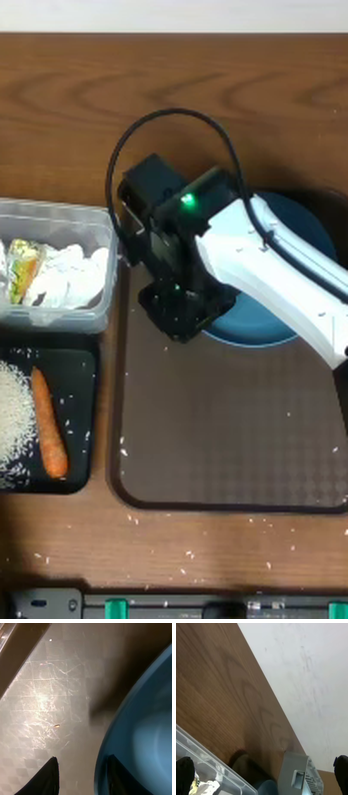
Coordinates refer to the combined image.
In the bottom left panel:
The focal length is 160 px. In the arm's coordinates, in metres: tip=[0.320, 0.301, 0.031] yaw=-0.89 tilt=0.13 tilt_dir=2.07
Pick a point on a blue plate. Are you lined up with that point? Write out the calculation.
Blue plate: pixel (169, 722)
Spot straight below the gripper: (85, 734)
Error right in the picture ≈ 0.058 m
Error up in the picture ≈ 0.020 m
Picture right, in the arm's axes = (cos(yaw), sin(yaw)) = (cos(-0.89), sin(-0.89)) = (0.629, -0.777)
Picture up, in the arm's axes = (-sin(yaw), cos(yaw)) = (0.777, 0.629)
Move = error right × picture right + error up × picture up = 0.058 × (0.629, -0.777) + 0.020 × (0.777, 0.629) = (0.052, -0.032) m
Target = tip + move = (0.320, 0.301) + (0.052, -0.032) = (0.372, 0.269) m
Length of the move = √(0.052² + (-0.032)²) = 0.061 m
Lined up (within 0.02 m)? 0.061 ≥ 0.02, so no
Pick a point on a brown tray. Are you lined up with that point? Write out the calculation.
Brown tray: pixel (37, 697)
Spot straight below the gripper: (85, 734)
Error right in the picture ≈ -0.039 m
Error up in the picture ≈ 0.030 m
Picture right, in the arm's axes = (cos(yaw), sin(yaw)) = (cos(-0.89), sin(-0.89)) = (0.629, -0.777)
Picture up, in the arm's axes = (-sin(yaw), cos(yaw)) = (0.777, 0.629)
Move = error right × picture right + error up × picture up = -0.039 × (0.629, -0.777) + 0.030 × (0.777, 0.629) = (-0.001, 0.049) m
Target = tip + move = (0.320, 0.301) + (-0.001, 0.049) = (0.319, 0.350) m
Length of the move = √((-0.001)² + 0.049²) = 0.049 m
Lined up (within 0.02 m)? 0.049 ≥ 0.02, so no
